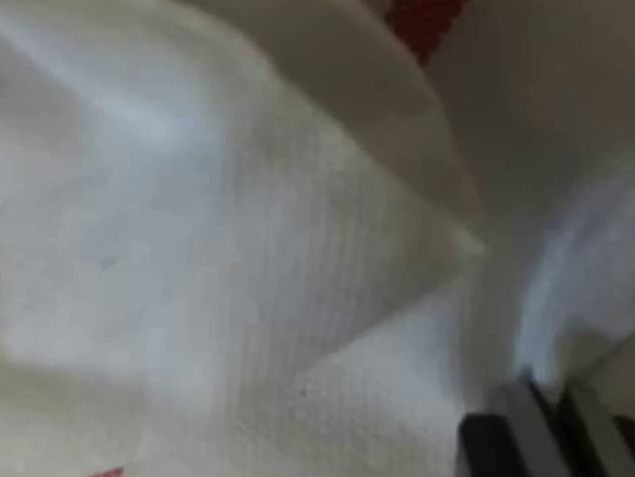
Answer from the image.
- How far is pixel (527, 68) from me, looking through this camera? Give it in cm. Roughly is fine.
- 16 centimeters
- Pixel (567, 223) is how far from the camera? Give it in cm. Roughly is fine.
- 16 centimeters
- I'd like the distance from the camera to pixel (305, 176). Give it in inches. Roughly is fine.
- 5 inches
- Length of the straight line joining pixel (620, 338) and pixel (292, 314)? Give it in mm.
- 58 millimeters
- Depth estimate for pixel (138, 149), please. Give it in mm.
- 135 millimeters
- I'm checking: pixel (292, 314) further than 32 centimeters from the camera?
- no
